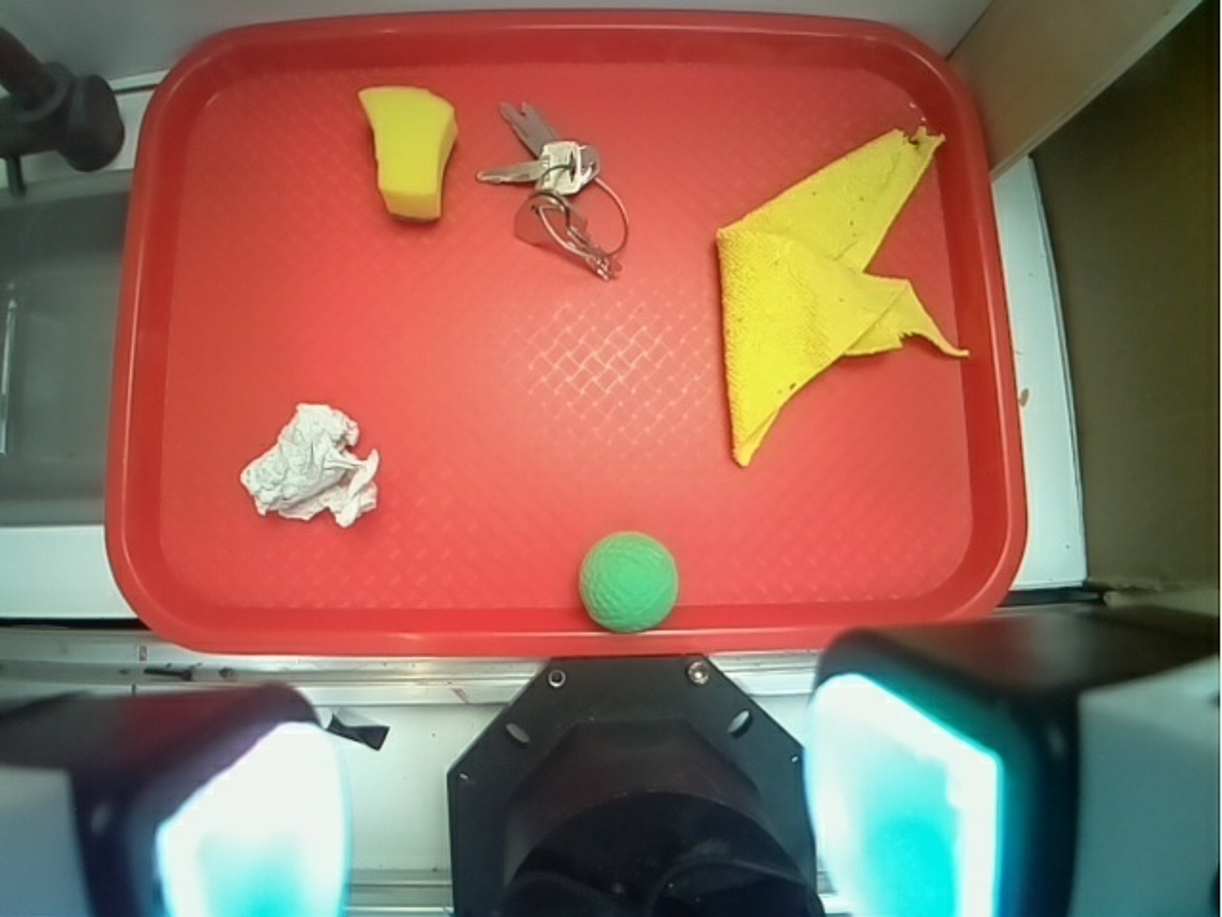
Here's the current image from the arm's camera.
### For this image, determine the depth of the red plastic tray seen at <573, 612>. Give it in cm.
~30.7 cm

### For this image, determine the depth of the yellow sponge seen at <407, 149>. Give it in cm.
~31.1 cm

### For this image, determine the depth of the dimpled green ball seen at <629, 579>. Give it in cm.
~28.3 cm

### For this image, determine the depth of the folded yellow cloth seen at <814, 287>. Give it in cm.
~32.1 cm

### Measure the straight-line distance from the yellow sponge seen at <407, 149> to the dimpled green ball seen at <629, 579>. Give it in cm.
~23.9 cm

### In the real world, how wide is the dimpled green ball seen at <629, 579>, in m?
~0.045 m

